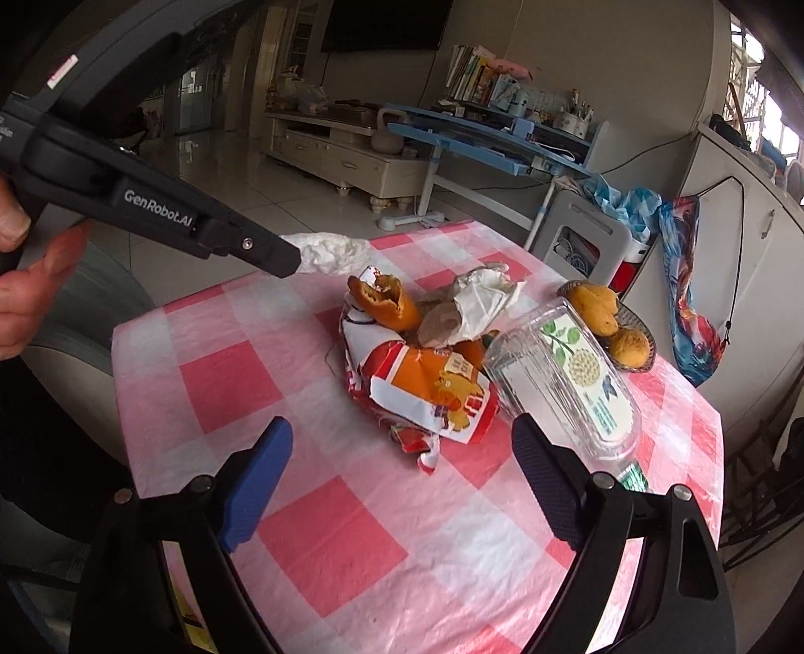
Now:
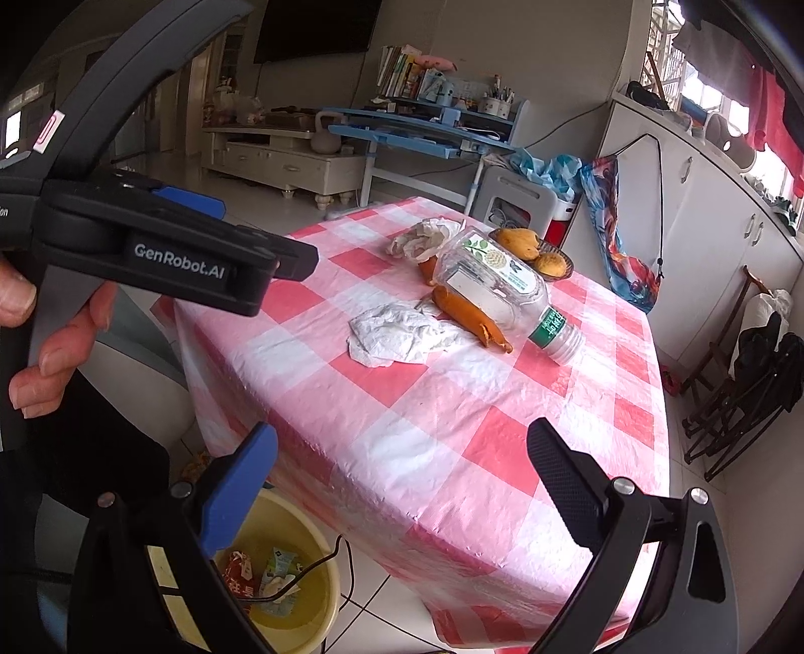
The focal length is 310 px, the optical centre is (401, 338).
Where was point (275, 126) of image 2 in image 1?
[336, 118]
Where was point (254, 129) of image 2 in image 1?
[314, 119]
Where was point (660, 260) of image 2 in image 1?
[728, 324]
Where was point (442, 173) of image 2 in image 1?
[509, 191]
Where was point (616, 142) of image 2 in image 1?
[699, 181]
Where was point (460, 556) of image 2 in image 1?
out of view
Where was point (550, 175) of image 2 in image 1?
[626, 209]
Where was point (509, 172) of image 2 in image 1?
[582, 199]
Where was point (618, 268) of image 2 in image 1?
[684, 327]
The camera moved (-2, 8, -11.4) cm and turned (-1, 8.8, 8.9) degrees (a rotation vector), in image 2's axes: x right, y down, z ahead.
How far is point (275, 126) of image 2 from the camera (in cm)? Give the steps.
Same point in image 1: (336, 118)
Lens distortion: too large to triangulate
Depth ≈ 151.6 cm
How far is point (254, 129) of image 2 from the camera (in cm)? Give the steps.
Same point in image 1: (314, 119)
Lens distortion: too large to triangulate
Depth ≈ 151.2 cm
